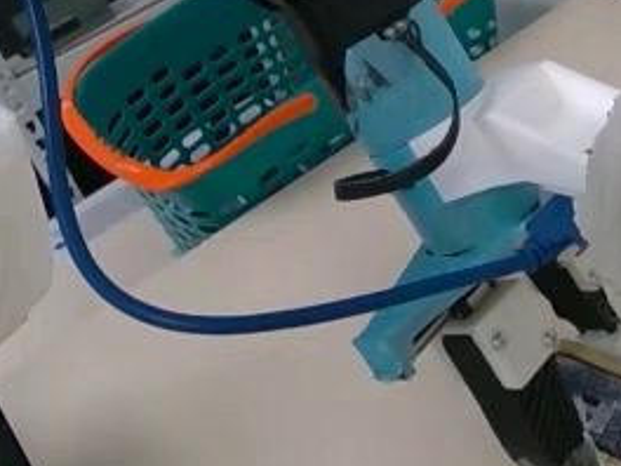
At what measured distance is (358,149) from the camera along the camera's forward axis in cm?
73.2

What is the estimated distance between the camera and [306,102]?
694 mm

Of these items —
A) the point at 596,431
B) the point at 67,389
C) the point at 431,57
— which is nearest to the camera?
the point at 431,57

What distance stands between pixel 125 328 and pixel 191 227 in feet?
0.383

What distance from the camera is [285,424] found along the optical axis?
55.5 centimetres

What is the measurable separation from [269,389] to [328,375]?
0.124ft

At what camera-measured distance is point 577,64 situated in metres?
0.724

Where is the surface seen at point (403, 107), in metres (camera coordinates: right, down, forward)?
(0.034, -0.046, 0.331)

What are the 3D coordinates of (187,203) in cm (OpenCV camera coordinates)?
(-9.3, -2.3, 71.5)

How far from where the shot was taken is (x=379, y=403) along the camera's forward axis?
544 mm

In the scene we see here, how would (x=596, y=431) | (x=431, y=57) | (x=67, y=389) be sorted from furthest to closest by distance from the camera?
1. (x=67, y=389)
2. (x=596, y=431)
3. (x=431, y=57)

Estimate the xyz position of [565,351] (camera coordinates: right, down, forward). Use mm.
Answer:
(123, 57, 444)

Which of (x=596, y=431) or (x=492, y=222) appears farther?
(x=596, y=431)

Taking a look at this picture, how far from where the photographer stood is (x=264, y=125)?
686 mm

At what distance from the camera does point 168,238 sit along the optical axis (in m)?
0.829

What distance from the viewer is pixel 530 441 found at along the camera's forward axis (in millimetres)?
383

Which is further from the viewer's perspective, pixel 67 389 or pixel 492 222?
pixel 67 389

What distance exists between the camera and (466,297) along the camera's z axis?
1.142ft

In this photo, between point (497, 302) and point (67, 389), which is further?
point (67, 389)

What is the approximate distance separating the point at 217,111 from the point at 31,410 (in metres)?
0.399

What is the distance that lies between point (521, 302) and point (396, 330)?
49 millimetres

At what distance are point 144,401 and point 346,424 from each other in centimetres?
14.3

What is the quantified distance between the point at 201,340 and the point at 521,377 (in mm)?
312
